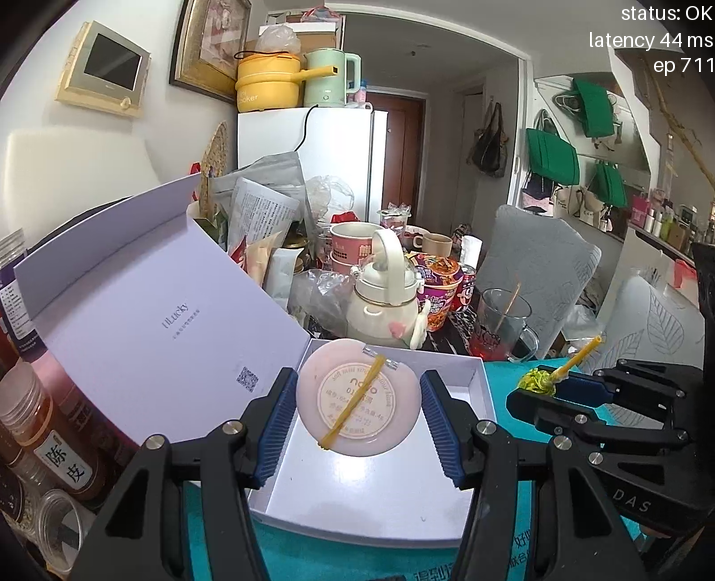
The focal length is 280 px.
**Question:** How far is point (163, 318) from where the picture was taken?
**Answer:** 195 millimetres or so.

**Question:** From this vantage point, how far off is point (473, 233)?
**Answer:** Approximately 2305 millimetres.

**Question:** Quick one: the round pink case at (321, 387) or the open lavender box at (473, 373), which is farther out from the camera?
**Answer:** The more distant is the open lavender box.

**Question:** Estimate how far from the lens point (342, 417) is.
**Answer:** 104 millimetres or so.

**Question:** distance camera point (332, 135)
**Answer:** It's about 779 millimetres away.

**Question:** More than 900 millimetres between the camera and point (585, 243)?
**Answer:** Nope.

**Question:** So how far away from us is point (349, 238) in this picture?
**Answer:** It's 376 millimetres away.

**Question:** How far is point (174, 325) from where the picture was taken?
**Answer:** 202 millimetres.

